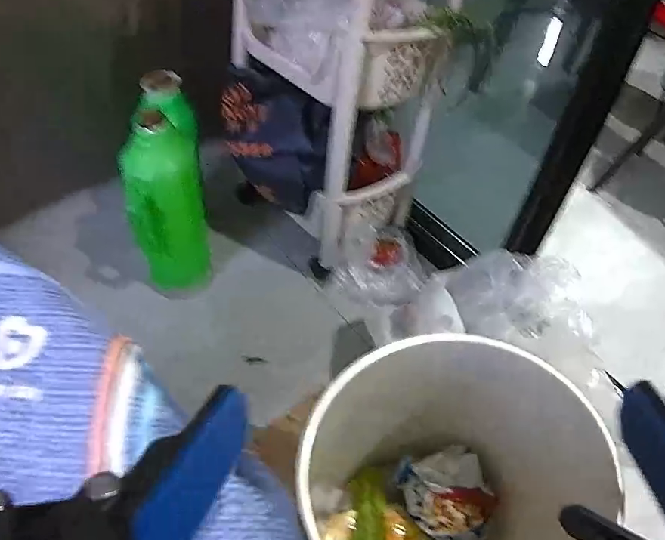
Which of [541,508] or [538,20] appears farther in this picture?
[538,20]

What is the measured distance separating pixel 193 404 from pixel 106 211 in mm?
532

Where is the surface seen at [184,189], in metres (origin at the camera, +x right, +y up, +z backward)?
(-0.250, 0.129, -0.742)

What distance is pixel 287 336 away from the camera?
2.803ft

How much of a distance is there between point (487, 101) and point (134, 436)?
750 mm

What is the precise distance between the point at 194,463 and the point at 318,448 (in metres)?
0.188

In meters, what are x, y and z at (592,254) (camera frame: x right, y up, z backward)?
(0.670, 0.039, -1.074)

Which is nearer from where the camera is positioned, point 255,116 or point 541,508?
point 541,508

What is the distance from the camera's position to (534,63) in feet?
2.022

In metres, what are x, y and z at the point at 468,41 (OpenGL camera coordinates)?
(0.215, 0.388, -0.695)

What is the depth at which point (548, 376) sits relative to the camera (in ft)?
0.933

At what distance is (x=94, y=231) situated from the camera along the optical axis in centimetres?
97.1

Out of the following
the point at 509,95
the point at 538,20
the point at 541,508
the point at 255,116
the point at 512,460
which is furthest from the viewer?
the point at 255,116

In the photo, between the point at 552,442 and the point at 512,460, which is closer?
the point at 552,442

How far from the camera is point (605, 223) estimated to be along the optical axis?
3.810 ft

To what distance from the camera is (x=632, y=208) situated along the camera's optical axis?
1.227 m

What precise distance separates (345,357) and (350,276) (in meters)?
0.166

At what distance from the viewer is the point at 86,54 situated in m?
0.800

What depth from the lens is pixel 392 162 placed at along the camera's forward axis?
0.888 m

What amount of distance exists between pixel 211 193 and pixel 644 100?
213.8 centimetres

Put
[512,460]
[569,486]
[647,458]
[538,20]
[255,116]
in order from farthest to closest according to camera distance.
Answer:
[255,116]
[538,20]
[512,460]
[569,486]
[647,458]

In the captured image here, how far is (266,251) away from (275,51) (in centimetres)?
41.6

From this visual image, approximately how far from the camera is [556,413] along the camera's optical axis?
11.41 inches
